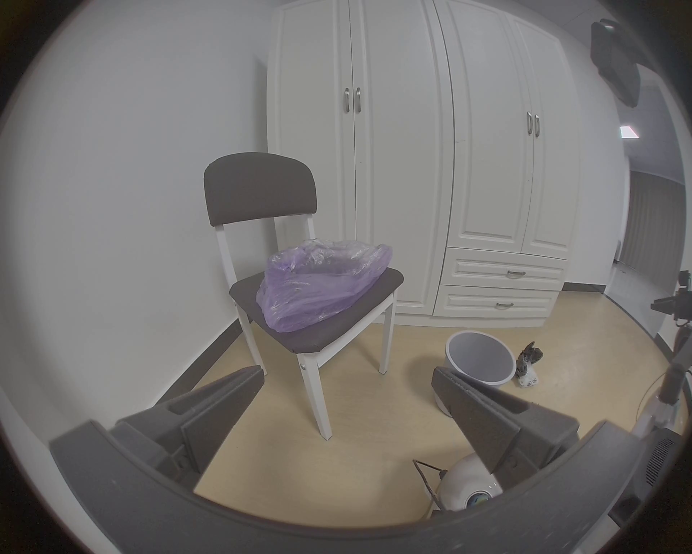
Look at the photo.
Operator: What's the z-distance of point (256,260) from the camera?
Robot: Around 1040 mm.
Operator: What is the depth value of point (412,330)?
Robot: Around 937 mm.
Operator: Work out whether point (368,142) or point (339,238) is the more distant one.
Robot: Point (339,238).
